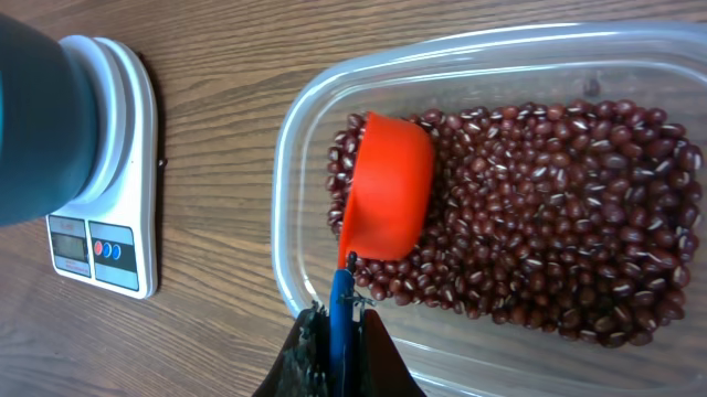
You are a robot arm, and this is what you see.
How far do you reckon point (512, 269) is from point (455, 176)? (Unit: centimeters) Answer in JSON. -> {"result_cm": 4.6}
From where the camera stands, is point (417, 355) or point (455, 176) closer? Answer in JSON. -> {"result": "point (455, 176)"}
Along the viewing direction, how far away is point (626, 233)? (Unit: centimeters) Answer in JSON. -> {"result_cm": 12.5}
